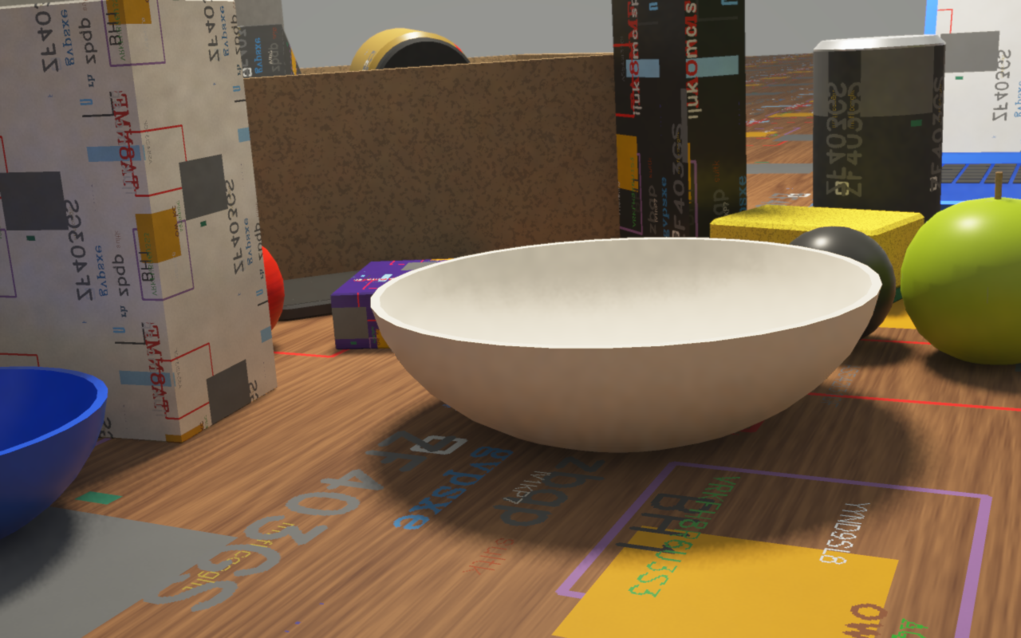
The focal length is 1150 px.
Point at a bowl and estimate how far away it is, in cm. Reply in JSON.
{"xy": [627, 311], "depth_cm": 47.3}
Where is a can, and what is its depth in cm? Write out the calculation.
Pixel: (879, 124)
Edge pixels: (813, 125), (942, 129)
Size in pixels = √((942 - 813)² + (129 - 125)²) = 129 px
Actual size ≈ 6.4 cm
Distance from the camera = focal length · actual size / size in pixels = 1150 · 6.4 / 129 = 57.1 cm
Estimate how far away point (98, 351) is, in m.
0.410
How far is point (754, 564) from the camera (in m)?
0.292
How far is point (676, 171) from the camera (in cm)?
61.3
